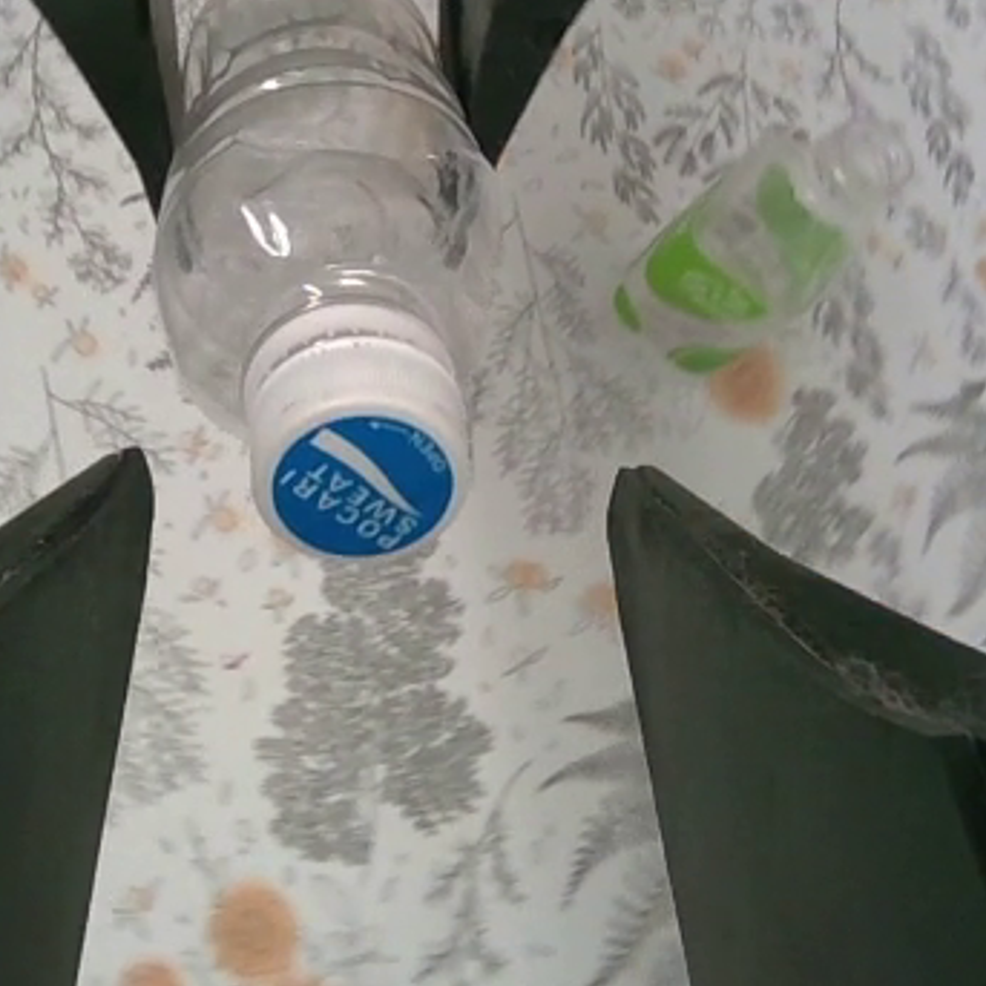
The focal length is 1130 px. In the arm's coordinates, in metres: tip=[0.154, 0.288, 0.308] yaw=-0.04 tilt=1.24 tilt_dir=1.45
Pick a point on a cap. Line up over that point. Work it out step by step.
Cap: pixel (357, 472)
Spot straight below the gripper: (380, 488)
Offset right in the picture: about -0.003 m
Offset up in the picture: about 0.002 m
Picture right, in the arm's axes = (cos(yaw), sin(yaw)) = (cos(-0.04), sin(-0.04)) = (0.999, -0.040)
Picture up, in the arm's axes = (-sin(yaw), cos(yaw)) = (0.040, 0.999)
Move = offset right * picture right + offset up * picture up = -0.003 * (0.999, -0.040) + 0.002 * (0.040, 0.999) = (-0.003, 0.002) m
Target = tip + move = (0.154, 0.288) + (-0.003, 0.002) = (0.151, 0.290) m
Distance to move = sqrt((-0.003)^2 + 0.002^2) = 0.004 m
Already lined up (within 0.02 m)? 0.004 < 0.02, so yes
